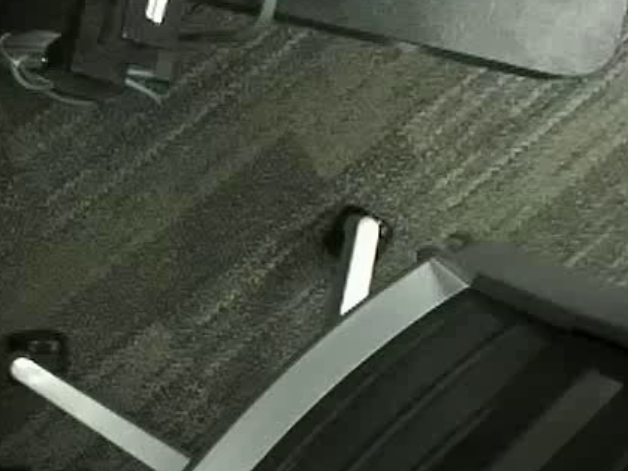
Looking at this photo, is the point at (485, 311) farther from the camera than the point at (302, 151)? No.
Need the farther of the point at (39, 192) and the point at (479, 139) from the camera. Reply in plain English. Of the two, the point at (39, 192) and the point at (479, 139), the farther is the point at (479, 139).
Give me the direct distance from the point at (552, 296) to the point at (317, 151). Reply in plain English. The point at (552, 296) and the point at (317, 151) are 0.631 metres apart.
